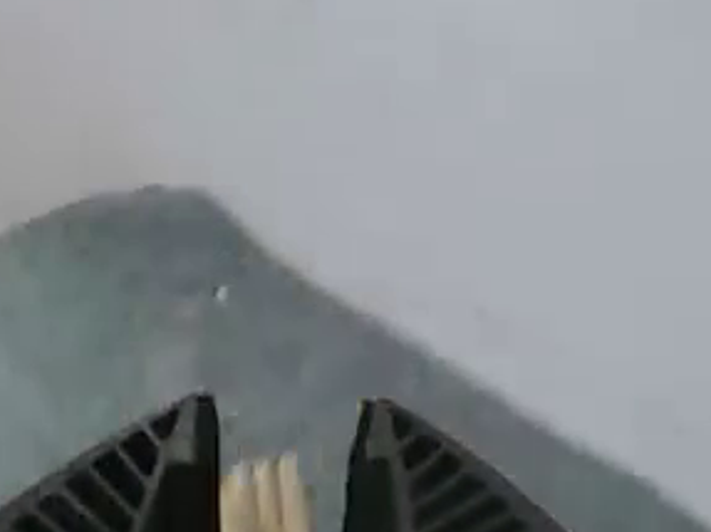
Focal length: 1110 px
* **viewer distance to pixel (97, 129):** 29.9 inches
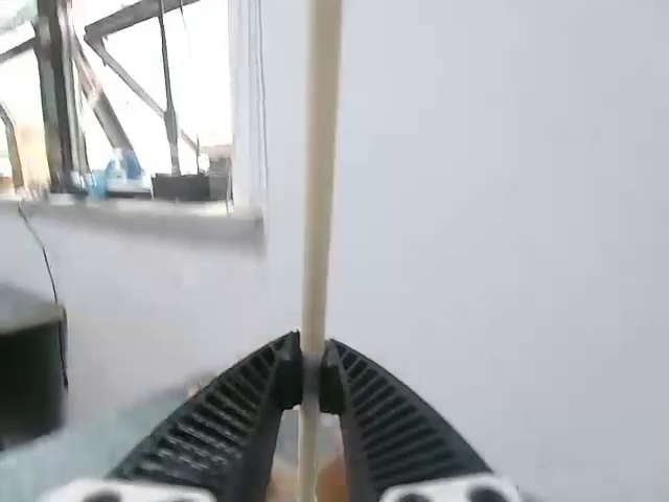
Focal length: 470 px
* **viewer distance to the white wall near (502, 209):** 18.1 inches
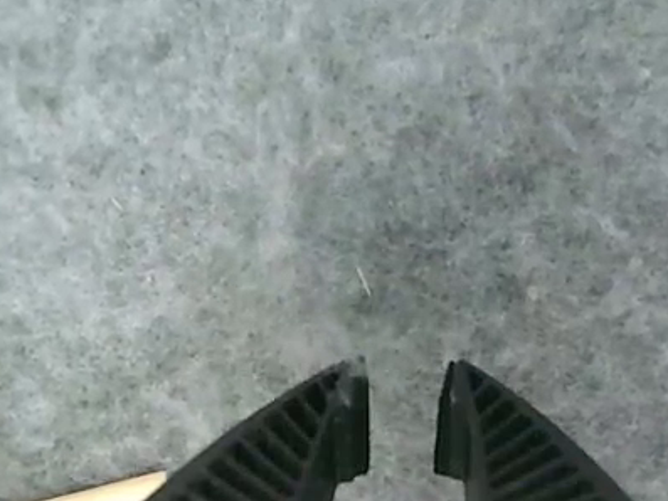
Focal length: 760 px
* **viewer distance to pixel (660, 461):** 5.2 inches
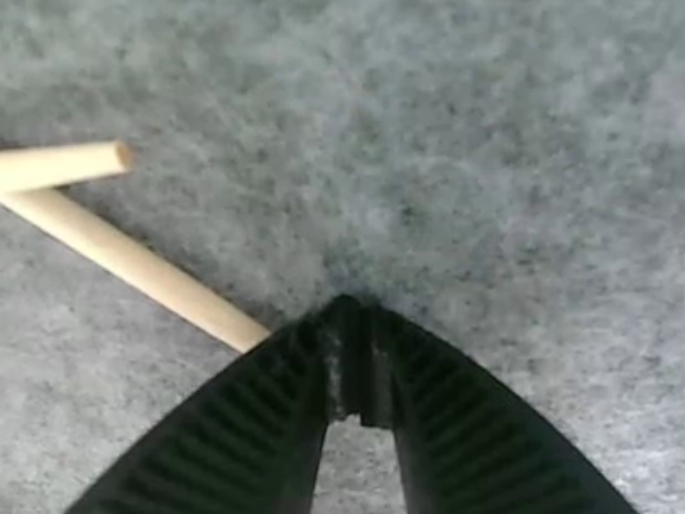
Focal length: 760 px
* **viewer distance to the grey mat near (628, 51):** 3.1 inches
